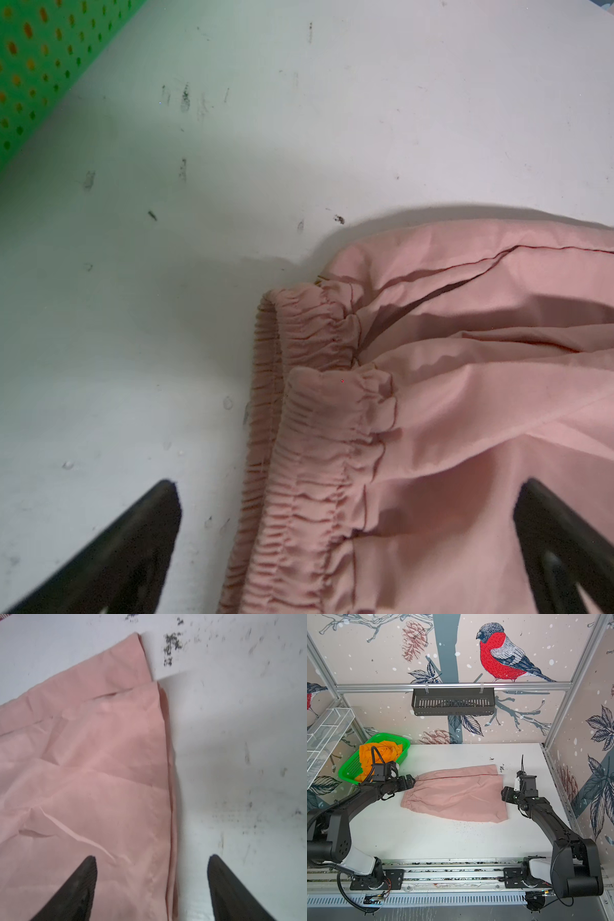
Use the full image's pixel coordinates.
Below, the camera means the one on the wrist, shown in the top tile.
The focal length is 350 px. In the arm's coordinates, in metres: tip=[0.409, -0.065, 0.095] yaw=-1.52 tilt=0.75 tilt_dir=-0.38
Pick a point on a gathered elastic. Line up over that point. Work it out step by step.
Gathered elastic: pixel (309, 479)
Spot straight below the gripper: (294, 455)
Offset right in the image ≈ 0.007 m
Offset up in the image ≈ -0.009 m
Image right, in the arm's axes = (cos(yaw), sin(yaw)) = (cos(-1.52), sin(-1.52)) = (0.051, -0.999)
Image up, in the arm's axes = (-sin(yaw), cos(yaw)) = (0.999, 0.051)
Move = offset right × image right + offset up × image up = 0.007 × (0.051, -0.999) + (-0.009) × (0.999, 0.051) = (-0.009, -0.007) m
New position = tip + move = (0.409, -0.065) + (-0.009, -0.007) = (0.400, -0.072) m
Distance to move = √((-0.009)² + (-0.007)²) = 0.011 m
Lined up to begin with (within 0.02 m)? 0.011 < 0.02, so yes
